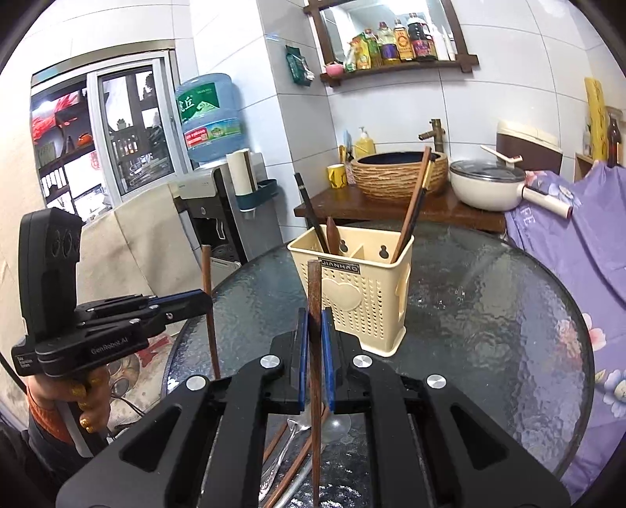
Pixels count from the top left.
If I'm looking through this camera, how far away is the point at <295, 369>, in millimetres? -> 73
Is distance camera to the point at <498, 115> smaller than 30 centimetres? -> No.
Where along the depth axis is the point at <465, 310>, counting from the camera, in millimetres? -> 331
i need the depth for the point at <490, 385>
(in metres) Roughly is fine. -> 0.21
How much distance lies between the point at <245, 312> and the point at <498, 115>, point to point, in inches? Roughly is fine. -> 48
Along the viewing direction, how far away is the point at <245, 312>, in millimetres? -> 453
